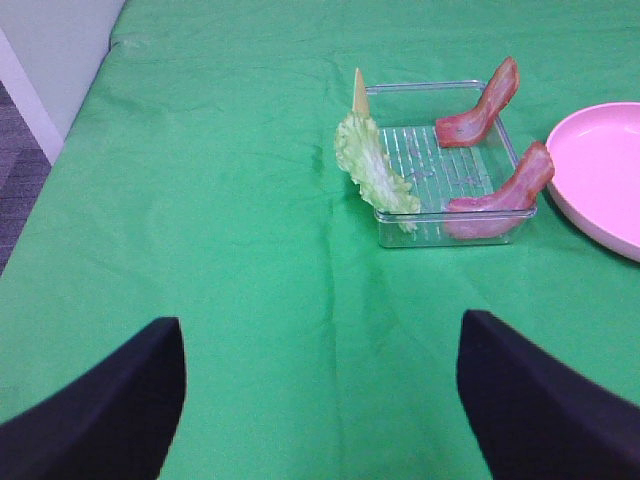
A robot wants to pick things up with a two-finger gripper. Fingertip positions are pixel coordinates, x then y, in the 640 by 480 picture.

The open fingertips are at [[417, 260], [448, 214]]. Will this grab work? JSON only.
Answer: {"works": true}

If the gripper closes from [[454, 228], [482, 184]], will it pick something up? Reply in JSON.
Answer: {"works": false, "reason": "off_balance"}

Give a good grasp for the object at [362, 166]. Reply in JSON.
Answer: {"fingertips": [[387, 257], [433, 206]]}

